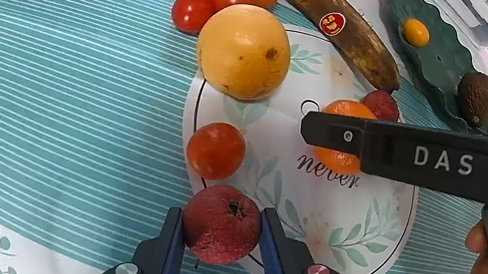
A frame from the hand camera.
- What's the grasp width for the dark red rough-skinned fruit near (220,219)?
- roughly 0.03 m
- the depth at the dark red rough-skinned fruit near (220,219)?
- I'd estimate 0.11 m.
